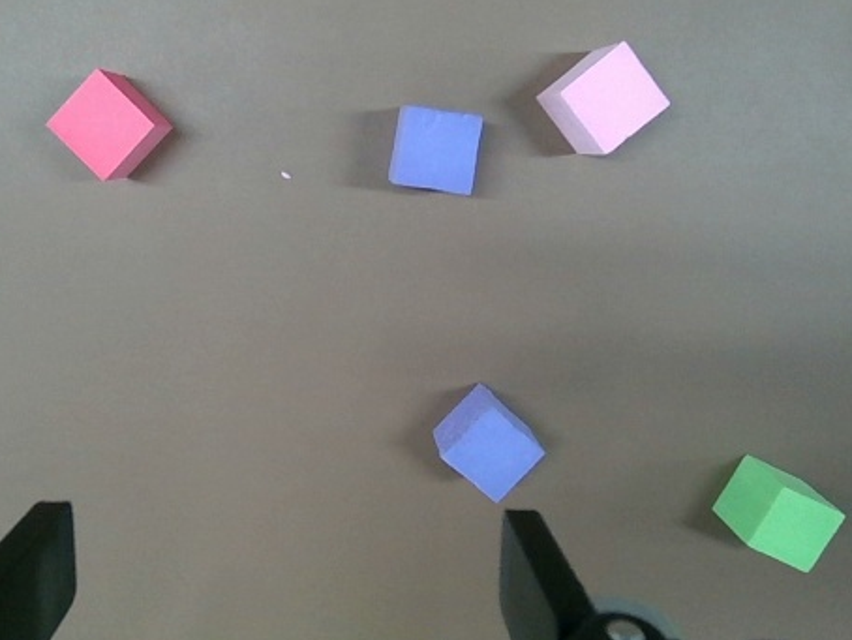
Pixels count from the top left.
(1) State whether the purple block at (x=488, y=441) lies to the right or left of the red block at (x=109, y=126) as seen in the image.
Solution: right
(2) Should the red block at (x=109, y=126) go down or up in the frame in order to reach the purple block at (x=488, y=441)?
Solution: down
